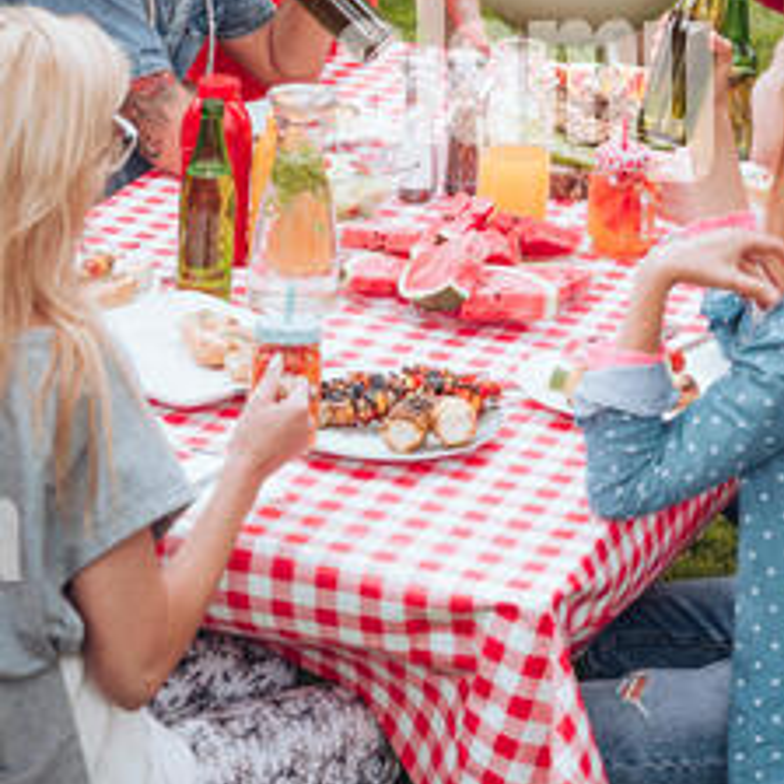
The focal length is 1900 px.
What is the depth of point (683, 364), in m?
2.418
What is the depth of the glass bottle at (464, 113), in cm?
295.7
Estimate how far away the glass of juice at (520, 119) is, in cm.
304.1
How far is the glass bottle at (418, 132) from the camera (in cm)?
297.5
